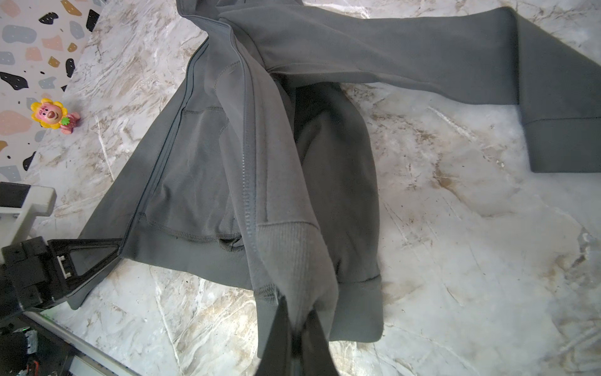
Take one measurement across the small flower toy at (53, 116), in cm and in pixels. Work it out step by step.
Real size ≈ 5.5 cm
Edges: (50, 127), (58, 101)
Size in pixels = √((58 − 50)² + (127 − 101)²) = 27 px
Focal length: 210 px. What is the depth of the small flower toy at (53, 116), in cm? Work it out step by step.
Distance = focal length × real size / size in pixels = 210 × 5.5 / 27 = 42.8 cm
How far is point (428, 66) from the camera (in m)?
0.29
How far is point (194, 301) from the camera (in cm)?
30.3
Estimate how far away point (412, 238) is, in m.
0.25
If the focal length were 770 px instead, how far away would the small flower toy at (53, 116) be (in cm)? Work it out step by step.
Distance = focal length × real size / size in pixels = 770 × 5.5 / 27 = 156.9 cm
